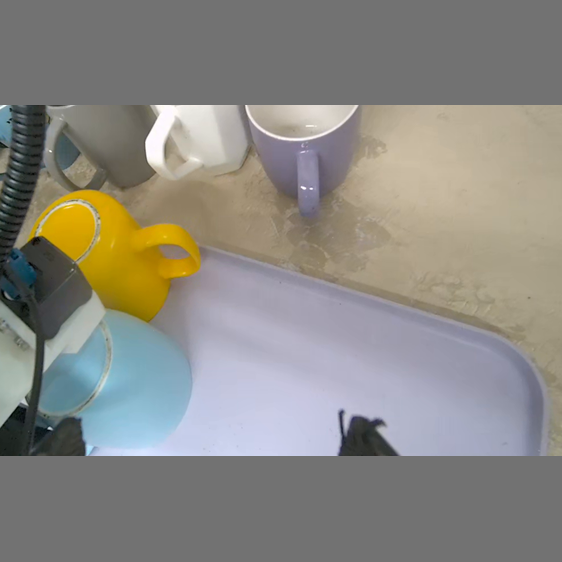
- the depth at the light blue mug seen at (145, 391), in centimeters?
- About 24.9 centimetres.
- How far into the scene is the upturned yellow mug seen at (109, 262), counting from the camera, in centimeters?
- About 23.9 centimetres.
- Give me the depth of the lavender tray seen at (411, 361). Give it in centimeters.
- About 29.4 centimetres.
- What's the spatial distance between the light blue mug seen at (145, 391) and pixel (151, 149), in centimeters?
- About 15.6 centimetres.
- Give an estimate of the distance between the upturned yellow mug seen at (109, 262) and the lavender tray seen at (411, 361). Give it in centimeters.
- About 21.5 centimetres.
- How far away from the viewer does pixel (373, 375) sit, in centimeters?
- About 29.3 centimetres.
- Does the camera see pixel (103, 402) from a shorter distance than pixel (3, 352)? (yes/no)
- No.
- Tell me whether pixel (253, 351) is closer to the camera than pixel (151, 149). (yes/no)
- No.
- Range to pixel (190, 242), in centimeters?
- About 27.5 centimetres.
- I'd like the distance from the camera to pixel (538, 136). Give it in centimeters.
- About 34.4 centimetres.
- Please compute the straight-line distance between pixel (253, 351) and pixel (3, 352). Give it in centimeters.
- About 18.4 centimetres.
